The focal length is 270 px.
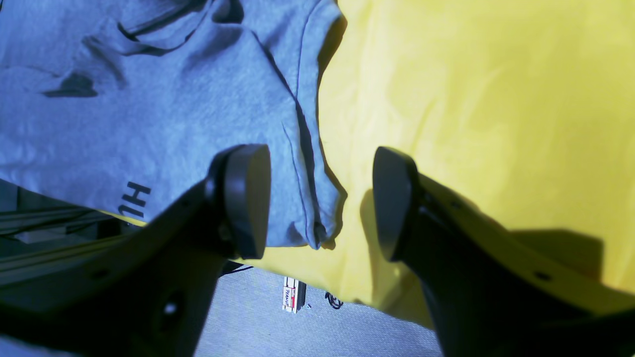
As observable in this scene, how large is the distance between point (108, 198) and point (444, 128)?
1.112 feet

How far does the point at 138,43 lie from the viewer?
0.278m

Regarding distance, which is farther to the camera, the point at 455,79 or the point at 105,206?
the point at 105,206

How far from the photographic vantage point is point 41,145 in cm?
33.2

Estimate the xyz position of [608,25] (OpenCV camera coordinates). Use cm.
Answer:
(17.6, -9.4, 16.1)

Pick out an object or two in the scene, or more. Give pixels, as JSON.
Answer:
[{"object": "small white label", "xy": [287, 296]}]

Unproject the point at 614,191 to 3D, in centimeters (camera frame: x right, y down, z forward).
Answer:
(17.7, 0.8, 16.0)

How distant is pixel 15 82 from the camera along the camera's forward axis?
349 millimetres

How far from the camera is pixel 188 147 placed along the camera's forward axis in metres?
0.260

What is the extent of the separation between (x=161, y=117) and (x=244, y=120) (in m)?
0.096

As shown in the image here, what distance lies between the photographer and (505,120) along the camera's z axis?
0.585 feet

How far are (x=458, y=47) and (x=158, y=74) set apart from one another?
27.1 centimetres

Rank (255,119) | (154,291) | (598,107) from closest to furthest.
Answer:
(154,291)
(598,107)
(255,119)

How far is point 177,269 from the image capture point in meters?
0.068

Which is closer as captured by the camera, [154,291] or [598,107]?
[154,291]

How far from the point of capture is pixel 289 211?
0.742ft

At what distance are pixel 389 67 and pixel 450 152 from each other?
3.00 inches

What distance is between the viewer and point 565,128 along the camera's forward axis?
168 millimetres
